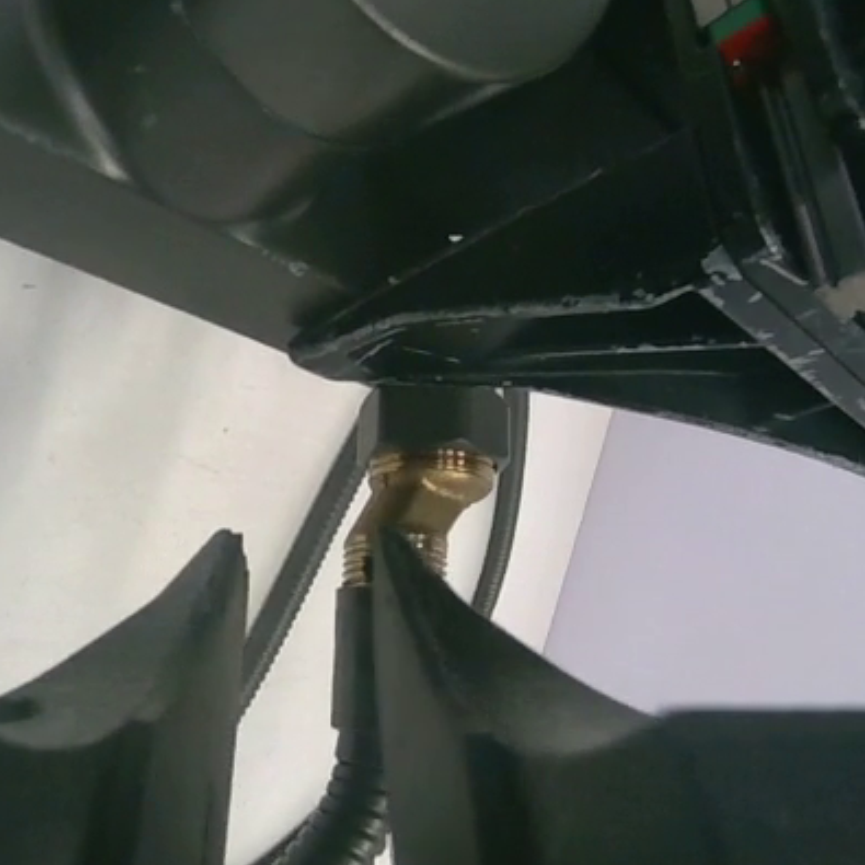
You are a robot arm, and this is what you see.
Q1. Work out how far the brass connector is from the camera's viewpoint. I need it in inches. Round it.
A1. 6 inches

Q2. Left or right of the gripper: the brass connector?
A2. right

